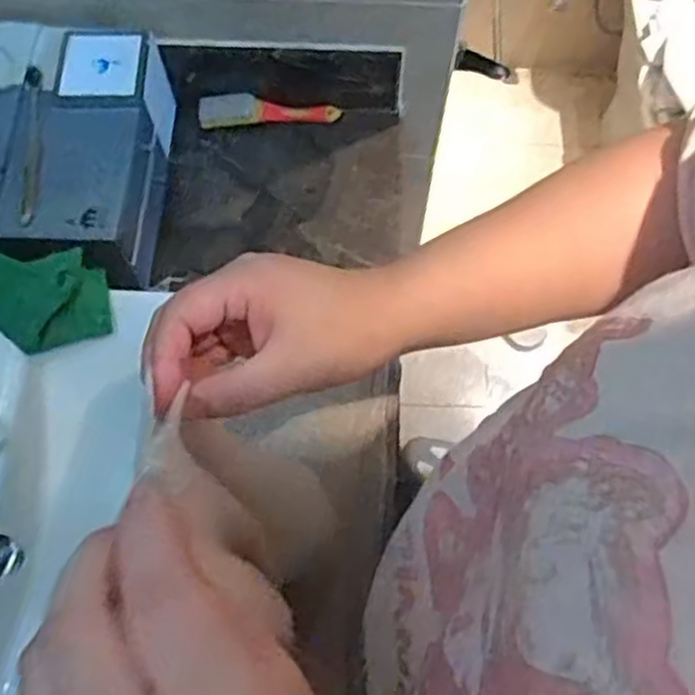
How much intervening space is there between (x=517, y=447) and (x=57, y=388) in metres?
0.54

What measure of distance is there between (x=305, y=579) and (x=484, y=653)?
0.32 m

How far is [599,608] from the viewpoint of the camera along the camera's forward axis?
0.821ft

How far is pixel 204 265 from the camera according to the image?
2.937ft

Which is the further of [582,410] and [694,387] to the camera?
[582,410]

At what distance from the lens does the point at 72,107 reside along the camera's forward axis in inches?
31.02

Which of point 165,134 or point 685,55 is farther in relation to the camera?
point 685,55

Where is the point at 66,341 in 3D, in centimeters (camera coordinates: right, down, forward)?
(-24.8, -0.9, 71.5)

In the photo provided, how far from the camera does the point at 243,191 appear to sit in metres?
0.92

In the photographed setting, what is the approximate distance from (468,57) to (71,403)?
0.61 meters

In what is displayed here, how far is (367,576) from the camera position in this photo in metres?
0.62

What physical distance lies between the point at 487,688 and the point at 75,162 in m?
0.65

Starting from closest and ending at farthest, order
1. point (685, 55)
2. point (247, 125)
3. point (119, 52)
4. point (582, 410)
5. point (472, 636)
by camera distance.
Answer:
point (582, 410)
point (472, 636)
point (119, 52)
point (247, 125)
point (685, 55)

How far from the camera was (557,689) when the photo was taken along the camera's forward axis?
25.3cm

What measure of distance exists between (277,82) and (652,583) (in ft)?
2.55

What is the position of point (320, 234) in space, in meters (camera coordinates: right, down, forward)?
(-0.032, -0.134, 0.915)

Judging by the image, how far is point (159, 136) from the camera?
2.783 ft

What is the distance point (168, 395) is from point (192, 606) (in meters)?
0.14

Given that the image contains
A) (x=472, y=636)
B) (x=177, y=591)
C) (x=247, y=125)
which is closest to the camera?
(x=177, y=591)

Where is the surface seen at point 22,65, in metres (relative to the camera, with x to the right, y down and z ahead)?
(-0.333, -0.290, 0.794)

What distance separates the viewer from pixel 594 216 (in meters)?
0.41

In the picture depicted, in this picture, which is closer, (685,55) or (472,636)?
(472,636)

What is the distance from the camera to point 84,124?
785 millimetres
